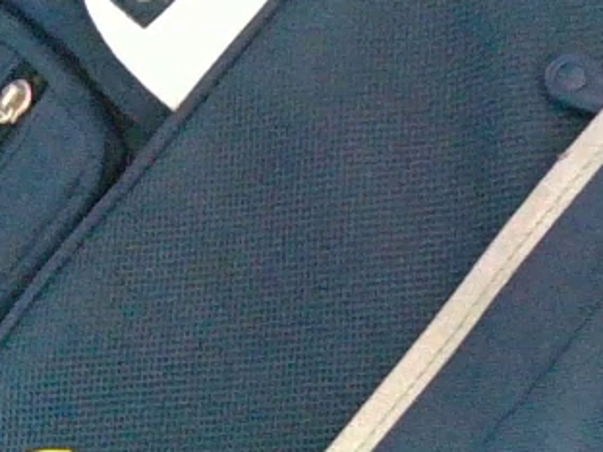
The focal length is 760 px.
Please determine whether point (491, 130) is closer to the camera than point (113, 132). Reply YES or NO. YES
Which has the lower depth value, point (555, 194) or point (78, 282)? point (555, 194)
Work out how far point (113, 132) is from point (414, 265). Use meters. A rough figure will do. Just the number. 0.10
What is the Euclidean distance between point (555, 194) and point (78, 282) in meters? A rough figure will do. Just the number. 0.14
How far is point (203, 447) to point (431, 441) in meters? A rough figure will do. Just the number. 0.06
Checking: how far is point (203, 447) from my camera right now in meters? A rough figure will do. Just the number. 0.21
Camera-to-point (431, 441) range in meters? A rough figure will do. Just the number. 0.19
